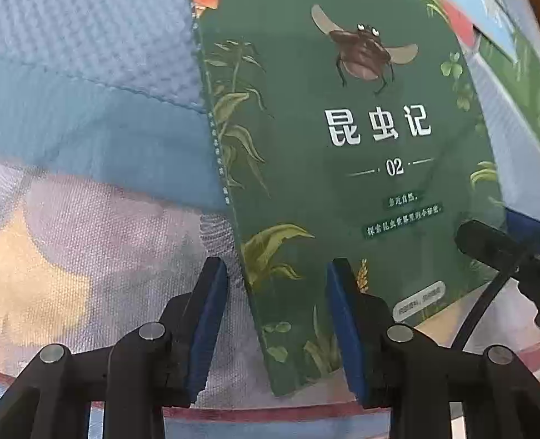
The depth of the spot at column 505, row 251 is 13.5 cm.
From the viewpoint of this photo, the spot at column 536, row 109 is 25.0 cm away.
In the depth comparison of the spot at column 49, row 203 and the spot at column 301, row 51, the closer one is the spot at column 49, row 203.
